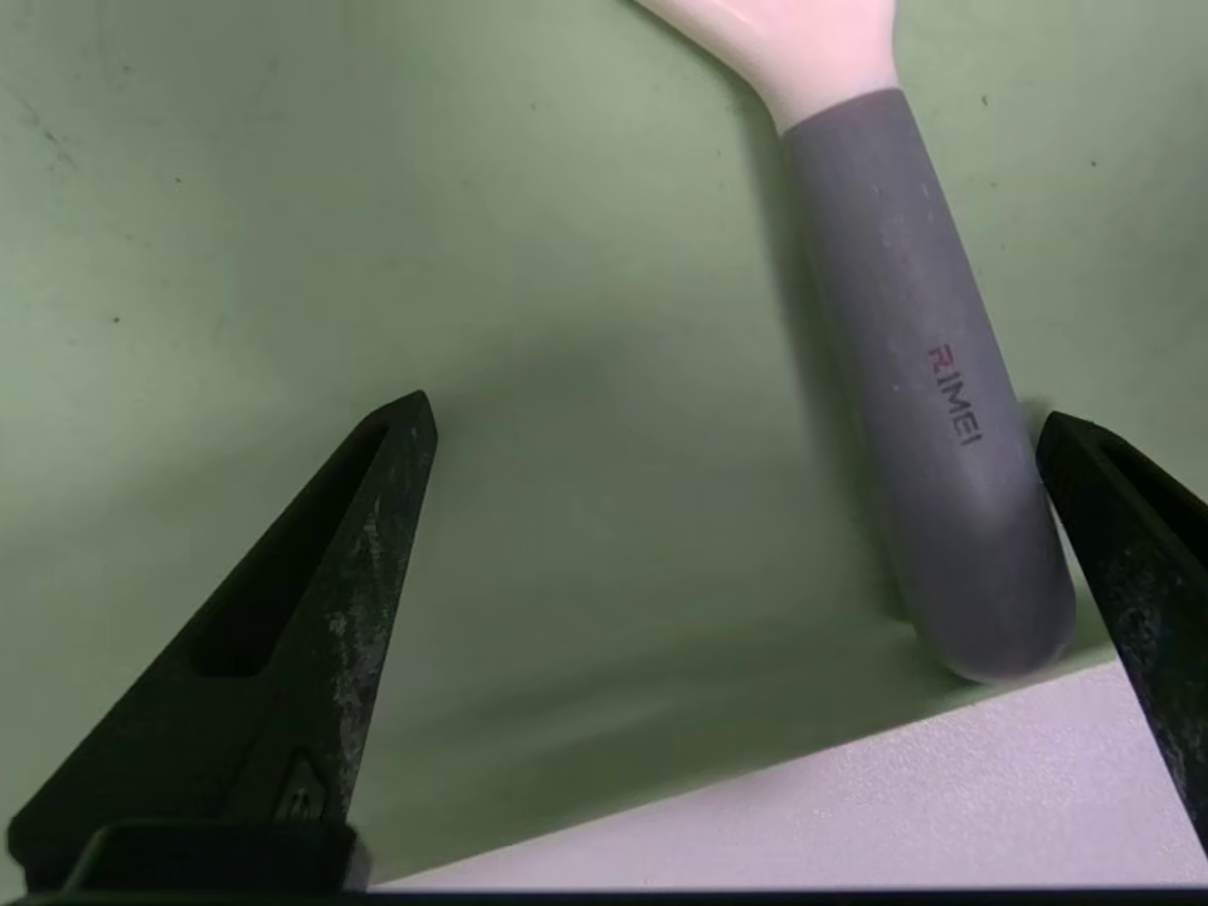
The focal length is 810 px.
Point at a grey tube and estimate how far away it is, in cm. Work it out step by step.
Location: (972, 536)
Edges: (847, 102), (1012, 677)
Size in pixels = sqrt((1012 - 847)**2 + (677 - 102)**2) = 598 px
Physical size ~ 8.0 cm
Depth = focal length * physical size / size in pixels = 810 * 8.0 / 598 = 10.8 cm
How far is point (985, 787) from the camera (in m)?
0.140
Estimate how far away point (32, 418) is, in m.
0.119
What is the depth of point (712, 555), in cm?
12.8
